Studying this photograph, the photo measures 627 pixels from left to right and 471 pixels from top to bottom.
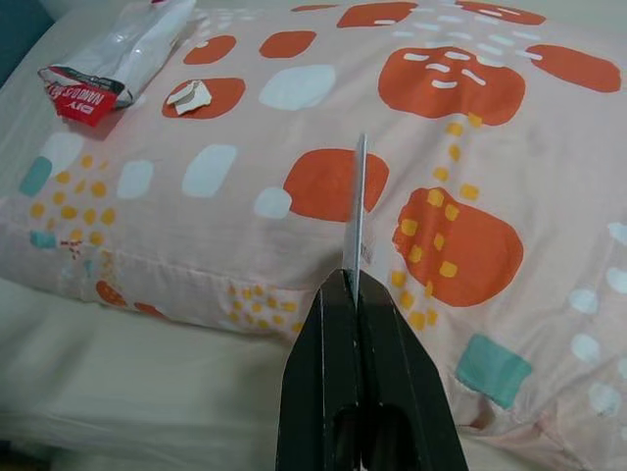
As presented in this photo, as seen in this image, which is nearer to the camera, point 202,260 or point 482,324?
point 482,324

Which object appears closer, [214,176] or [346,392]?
[346,392]

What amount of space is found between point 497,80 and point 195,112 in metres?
0.223

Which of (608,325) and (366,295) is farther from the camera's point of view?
(608,325)

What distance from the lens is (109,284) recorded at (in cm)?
32.9

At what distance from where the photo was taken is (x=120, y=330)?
0.398 m

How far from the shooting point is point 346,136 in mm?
254

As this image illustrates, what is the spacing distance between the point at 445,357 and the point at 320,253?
0.088 meters

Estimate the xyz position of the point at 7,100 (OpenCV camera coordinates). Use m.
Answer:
(-0.586, -0.244, 0.753)

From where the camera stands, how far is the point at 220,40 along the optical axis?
1.200ft

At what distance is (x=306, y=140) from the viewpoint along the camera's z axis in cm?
26.4

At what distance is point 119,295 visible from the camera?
330 mm

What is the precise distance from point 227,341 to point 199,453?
10.3cm

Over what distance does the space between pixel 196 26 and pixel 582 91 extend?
335 mm

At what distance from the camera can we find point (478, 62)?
10.38 inches

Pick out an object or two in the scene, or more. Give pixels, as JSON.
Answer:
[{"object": "thin card", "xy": [359, 210]}]

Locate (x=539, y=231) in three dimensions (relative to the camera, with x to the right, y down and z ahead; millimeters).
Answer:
(119, 2, 204)

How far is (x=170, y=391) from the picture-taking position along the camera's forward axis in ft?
1.166
